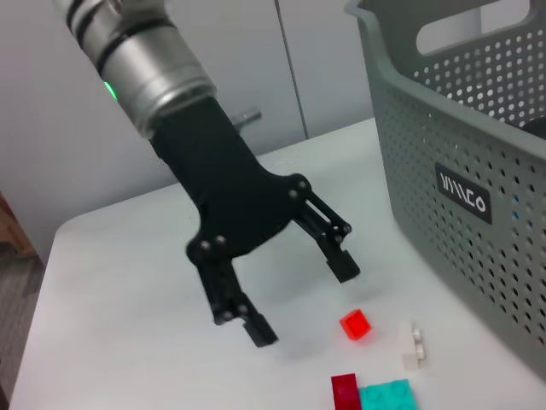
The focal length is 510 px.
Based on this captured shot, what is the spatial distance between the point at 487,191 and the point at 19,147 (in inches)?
22.09

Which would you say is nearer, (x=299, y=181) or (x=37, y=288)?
(x=299, y=181)

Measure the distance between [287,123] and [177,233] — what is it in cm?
23.3

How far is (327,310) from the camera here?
15.95 inches

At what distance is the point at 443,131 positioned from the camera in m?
0.305

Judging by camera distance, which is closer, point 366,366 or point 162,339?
point 366,366

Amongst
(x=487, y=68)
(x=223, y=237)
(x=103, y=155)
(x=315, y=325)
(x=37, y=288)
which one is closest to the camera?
(x=223, y=237)

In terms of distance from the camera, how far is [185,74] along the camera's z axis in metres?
0.323

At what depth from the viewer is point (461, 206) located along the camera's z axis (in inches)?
12.48

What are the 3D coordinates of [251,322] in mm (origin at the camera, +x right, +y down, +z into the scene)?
(-17, 73, 331)

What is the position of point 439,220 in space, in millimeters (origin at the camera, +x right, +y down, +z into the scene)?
(111, 9, 355)

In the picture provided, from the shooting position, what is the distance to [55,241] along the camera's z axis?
0.627 metres

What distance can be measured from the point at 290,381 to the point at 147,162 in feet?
1.354

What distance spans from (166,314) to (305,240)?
144 mm

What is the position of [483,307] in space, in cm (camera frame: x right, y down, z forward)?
(13.3, 6.4, 33.8)

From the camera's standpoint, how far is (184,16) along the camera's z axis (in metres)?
0.610

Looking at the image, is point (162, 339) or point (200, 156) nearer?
point (200, 156)

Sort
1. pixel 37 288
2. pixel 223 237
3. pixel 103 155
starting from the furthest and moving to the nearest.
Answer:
pixel 37 288, pixel 103 155, pixel 223 237

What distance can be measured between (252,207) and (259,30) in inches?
15.01

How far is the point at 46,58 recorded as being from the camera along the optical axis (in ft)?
1.960

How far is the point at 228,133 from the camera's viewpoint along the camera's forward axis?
0.326 metres

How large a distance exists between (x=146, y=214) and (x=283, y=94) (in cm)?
23.7

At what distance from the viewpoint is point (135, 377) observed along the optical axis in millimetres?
397
